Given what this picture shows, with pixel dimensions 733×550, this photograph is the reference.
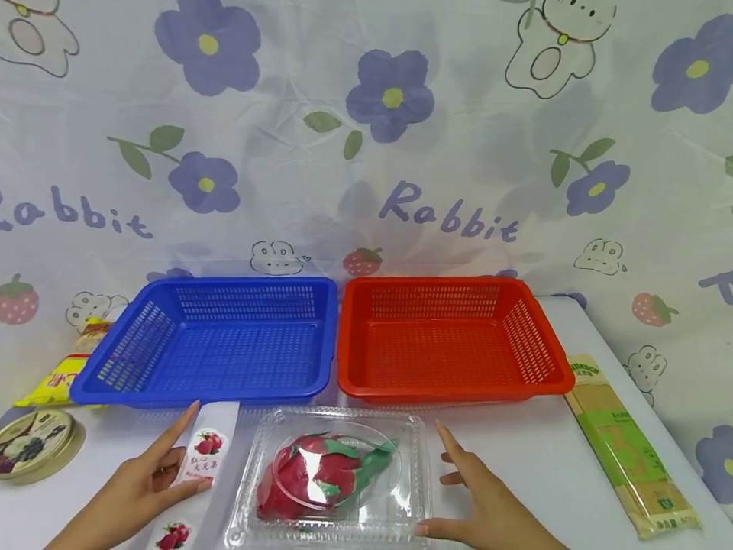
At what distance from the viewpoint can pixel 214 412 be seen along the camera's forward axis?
18.31 inches

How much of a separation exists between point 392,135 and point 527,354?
45.5cm

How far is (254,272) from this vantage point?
678 millimetres

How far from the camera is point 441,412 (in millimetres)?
564

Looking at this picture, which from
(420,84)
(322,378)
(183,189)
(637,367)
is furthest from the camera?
(637,367)

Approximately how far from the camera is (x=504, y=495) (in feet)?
1.162

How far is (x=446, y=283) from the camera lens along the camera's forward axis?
2.188 ft

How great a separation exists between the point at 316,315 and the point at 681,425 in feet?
2.120

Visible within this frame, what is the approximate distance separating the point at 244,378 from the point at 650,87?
782 millimetres

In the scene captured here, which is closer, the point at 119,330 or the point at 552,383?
the point at 552,383

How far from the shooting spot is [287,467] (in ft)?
1.400

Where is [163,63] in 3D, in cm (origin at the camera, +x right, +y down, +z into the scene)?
(-24.6, -28.5, 44.7)

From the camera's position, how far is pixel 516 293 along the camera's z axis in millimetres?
660

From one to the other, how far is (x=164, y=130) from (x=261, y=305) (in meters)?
0.361

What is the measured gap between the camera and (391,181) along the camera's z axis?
54.1 cm

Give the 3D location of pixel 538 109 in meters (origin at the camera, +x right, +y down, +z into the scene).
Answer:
(0.234, -0.251, 0.467)

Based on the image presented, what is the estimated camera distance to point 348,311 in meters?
0.607

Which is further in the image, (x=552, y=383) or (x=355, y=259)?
(x=355, y=259)

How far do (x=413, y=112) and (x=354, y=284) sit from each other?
328mm

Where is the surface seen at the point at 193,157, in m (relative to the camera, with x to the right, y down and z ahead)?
(-0.249, -0.188, 0.529)

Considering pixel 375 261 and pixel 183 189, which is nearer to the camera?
pixel 183 189

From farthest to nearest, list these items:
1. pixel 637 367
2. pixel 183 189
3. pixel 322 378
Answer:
pixel 637 367, pixel 183 189, pixel 322 378

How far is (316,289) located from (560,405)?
0.478 meters
